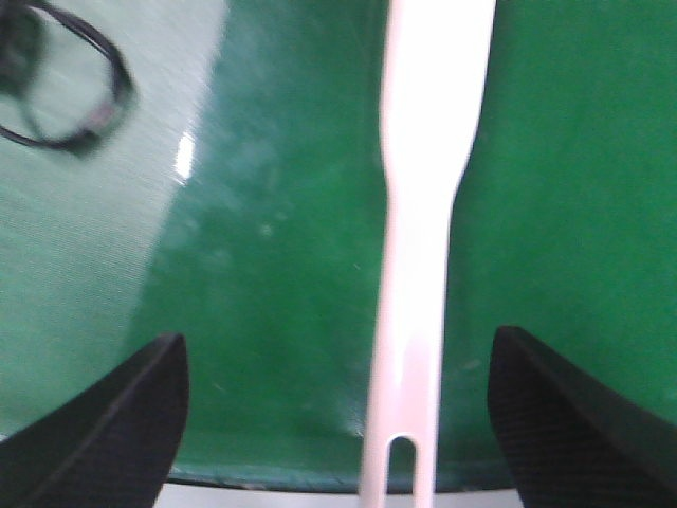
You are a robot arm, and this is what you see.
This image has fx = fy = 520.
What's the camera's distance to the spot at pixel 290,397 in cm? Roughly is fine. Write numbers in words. Twenty-seven centimetres.
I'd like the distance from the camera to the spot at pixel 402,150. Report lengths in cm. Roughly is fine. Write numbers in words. Twenty centimetres.
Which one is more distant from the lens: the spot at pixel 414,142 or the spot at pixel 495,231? The spot at pixel 495,231.
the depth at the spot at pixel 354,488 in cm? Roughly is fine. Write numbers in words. Twenty-five centimetres.
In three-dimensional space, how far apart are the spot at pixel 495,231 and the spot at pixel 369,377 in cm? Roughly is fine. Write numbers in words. Ten centimetres.
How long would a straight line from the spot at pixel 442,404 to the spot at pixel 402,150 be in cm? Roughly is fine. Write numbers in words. Fourteen centimetres.
